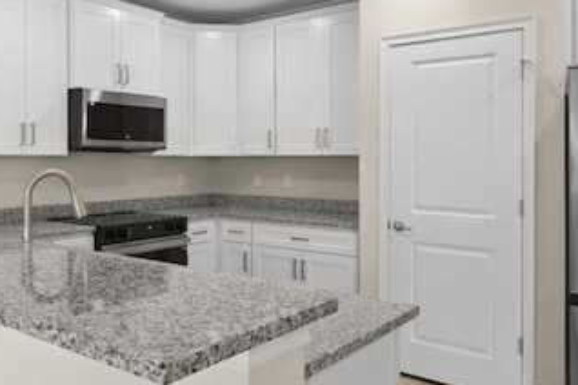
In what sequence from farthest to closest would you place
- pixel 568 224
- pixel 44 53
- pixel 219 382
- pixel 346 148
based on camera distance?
pixel 346 148, pixel 44 53, pixel 568 224, pixel 219 382

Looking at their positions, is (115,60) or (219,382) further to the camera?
(115,60)

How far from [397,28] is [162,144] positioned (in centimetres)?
185

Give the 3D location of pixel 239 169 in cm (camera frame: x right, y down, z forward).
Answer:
(-46, -20, 548)

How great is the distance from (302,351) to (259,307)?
0.13m

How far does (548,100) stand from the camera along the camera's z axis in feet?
10.7

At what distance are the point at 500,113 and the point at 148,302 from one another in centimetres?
281

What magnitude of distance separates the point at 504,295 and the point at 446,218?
1.74ft

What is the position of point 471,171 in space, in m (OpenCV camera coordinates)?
(1.03, -0.11, 3.50)

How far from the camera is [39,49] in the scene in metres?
3.70

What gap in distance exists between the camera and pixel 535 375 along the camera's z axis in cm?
329

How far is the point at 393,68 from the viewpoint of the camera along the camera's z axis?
378 cm

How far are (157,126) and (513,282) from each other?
262cm

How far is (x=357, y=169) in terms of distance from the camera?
15.7 feet

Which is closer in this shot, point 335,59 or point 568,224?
point 568,224

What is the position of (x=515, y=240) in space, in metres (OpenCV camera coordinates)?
(1.22, 0.27, 3.35)

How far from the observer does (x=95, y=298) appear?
1077 millimetres

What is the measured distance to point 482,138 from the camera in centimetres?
346

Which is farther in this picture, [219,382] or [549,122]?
[549,122]

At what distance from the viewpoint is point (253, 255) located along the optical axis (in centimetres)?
460

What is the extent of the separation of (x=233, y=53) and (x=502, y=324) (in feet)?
9.70

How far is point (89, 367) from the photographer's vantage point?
4.21ft

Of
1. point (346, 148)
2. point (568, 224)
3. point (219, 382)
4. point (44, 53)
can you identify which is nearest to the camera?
point (219, 382)
